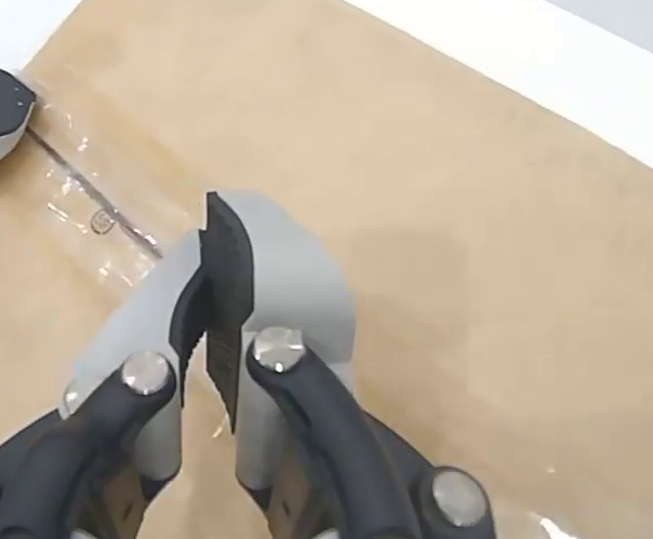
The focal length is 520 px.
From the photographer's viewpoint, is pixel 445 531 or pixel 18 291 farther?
pixel 18 291

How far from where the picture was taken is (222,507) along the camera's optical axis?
0.554ft

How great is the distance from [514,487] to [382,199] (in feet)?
0.298

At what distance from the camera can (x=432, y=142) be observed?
184 millimetres

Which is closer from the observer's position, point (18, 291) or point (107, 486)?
point (107, 486)

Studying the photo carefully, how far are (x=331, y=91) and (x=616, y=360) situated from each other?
4.85 inches

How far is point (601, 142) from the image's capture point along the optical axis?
0.179 m

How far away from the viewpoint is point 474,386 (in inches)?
6.60

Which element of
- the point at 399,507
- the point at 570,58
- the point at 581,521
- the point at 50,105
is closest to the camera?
the point at 399,507

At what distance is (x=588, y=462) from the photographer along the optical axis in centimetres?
16.0

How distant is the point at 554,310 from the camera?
170 mm

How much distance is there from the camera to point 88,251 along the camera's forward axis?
18.7 cm

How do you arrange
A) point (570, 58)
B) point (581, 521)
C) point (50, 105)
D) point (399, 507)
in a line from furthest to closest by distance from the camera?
point (570, 58) > point (50, 105) > point (581, 521) > point (399, 507)

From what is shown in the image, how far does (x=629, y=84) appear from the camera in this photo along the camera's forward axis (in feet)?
1.113

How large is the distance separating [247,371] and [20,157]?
17.9 centimetres

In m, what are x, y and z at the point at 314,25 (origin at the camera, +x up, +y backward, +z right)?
(0.095, -0.199, -0.004)

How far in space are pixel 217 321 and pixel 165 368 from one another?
0.023 metres

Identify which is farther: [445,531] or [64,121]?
[64,121]

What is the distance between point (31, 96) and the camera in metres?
0.198

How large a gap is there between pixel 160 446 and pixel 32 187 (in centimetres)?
15.9

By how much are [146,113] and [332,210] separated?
0.284 ft

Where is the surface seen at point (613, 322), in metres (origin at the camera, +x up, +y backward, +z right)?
(-0.016, -0.168, 0.082)

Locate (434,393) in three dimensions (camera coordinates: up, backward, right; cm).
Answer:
(-3.8, -16.8, 3.1)
